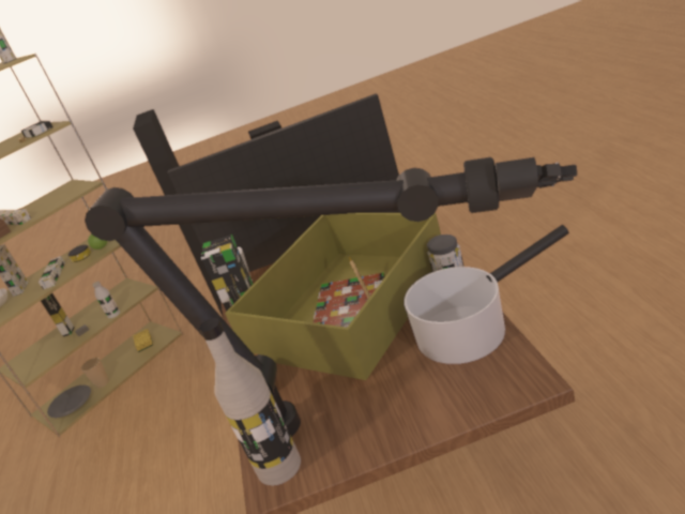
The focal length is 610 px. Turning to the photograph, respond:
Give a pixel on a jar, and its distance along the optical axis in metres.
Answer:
(444,253), 1.256 metres

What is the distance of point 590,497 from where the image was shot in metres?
1.557

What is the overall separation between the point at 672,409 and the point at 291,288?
1.119m

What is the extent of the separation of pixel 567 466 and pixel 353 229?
860 millimetres

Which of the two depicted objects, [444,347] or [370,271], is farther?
[370,271]

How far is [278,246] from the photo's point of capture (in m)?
1.691

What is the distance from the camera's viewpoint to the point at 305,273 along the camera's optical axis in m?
1.449

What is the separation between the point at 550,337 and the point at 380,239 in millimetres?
923

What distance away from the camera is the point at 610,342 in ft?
6.520

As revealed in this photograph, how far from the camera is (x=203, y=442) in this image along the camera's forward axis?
212.2 centimetres

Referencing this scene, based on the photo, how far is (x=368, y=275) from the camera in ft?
4.618

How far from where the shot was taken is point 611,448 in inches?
65.33

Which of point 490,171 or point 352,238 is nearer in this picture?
point 490,171

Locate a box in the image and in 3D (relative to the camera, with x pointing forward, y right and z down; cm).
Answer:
(226, 270), at (130.5, -24.8, 2.9)

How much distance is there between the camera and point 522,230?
2692 mm

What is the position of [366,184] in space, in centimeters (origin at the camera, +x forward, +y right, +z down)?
(86.3, 3.4, -10.1)

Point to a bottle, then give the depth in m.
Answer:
(250,410), 0.905 m

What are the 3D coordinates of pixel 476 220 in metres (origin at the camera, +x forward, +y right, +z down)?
(2.883, 0.626, -0.172)

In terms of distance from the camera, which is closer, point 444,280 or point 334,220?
point 444,280

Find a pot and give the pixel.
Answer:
(461, 302)

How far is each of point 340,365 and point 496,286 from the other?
318 millimetres
